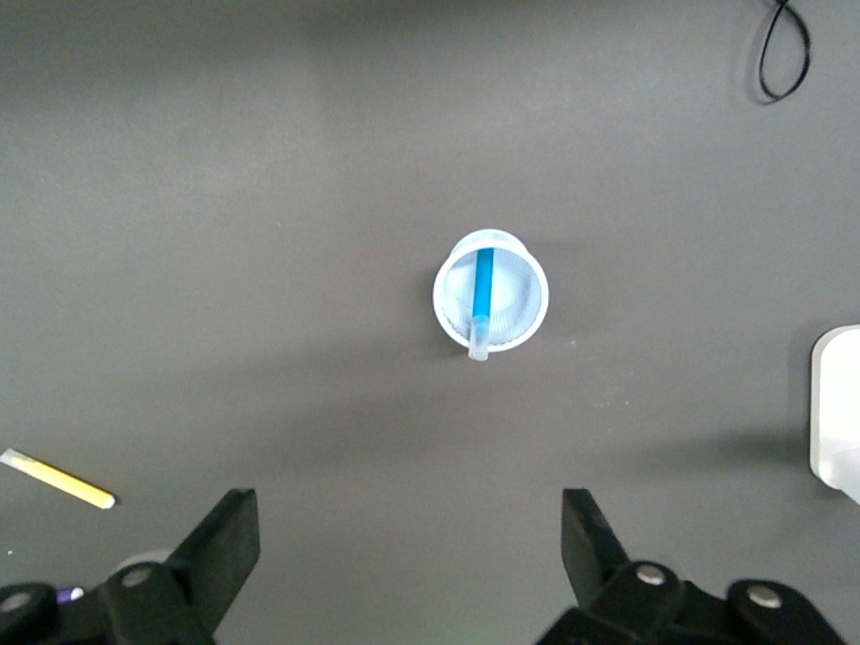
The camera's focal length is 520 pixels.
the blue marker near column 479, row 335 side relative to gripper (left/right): Right.
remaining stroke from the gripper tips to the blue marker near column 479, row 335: 0.26 m.
